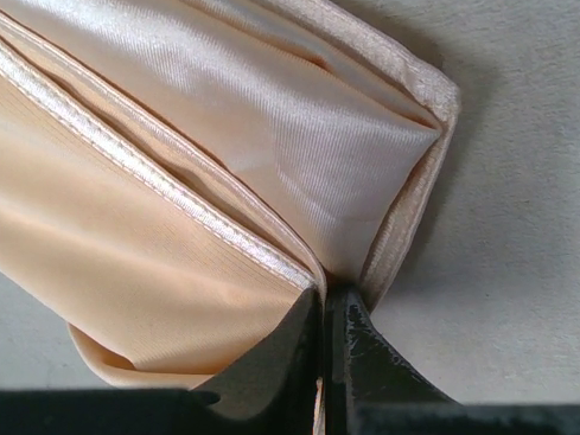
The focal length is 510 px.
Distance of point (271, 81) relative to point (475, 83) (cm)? ~4.3 cm
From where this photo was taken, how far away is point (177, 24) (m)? Depth: 0.113 m.
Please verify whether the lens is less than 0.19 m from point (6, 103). Yes.
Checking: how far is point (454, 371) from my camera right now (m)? 0.151 m from the camera.
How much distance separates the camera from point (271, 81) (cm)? 11.2 cm.
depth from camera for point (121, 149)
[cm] Somewhere near 14.1 cm.
